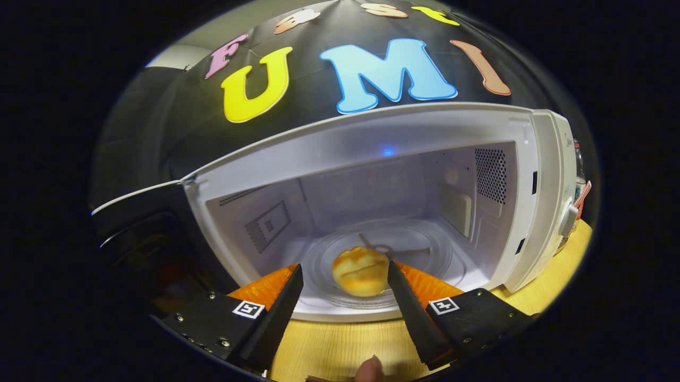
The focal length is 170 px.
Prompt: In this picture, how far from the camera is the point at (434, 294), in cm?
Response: About 8.2 cm from the camera.

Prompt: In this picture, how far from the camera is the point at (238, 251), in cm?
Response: About 15.8 cm from the camera.

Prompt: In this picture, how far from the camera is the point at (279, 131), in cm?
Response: About 42.8 cm from the camera.

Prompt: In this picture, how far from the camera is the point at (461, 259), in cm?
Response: About 17.3 cm from the camera.

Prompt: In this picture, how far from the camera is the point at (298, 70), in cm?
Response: About 36.8 cm from the camera.

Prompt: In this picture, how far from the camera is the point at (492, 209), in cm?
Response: About 12.6 cm from the camera.

